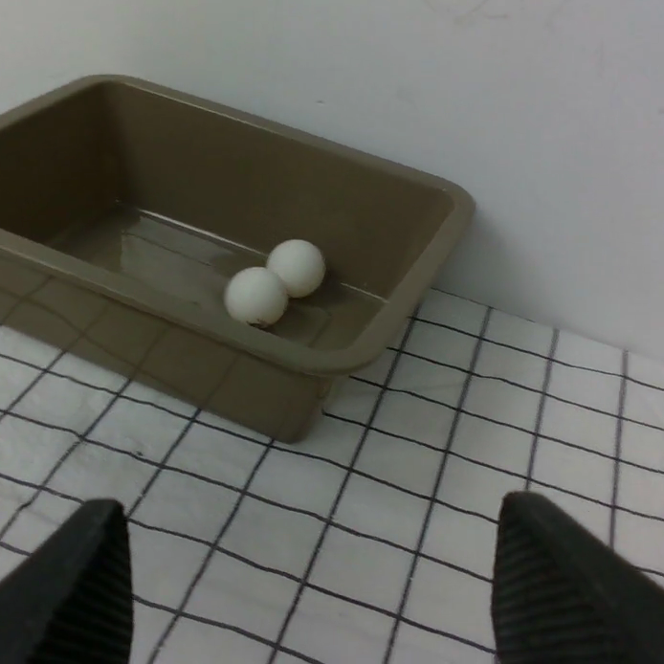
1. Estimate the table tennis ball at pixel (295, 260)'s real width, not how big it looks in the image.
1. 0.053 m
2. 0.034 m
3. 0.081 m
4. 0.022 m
2.
